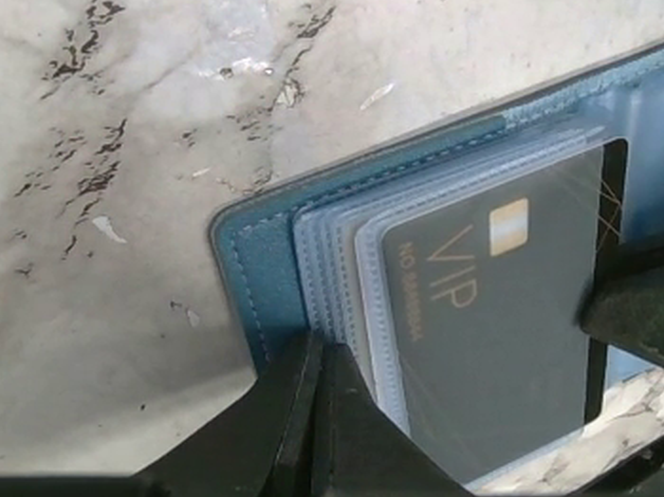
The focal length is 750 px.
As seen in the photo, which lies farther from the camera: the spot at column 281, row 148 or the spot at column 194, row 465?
spot at column 281, row 148

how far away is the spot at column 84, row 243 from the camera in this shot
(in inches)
4.7

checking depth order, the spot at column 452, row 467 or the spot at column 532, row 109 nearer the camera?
spot at column 532, row 109

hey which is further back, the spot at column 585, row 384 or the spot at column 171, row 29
spot at column 585, row 384

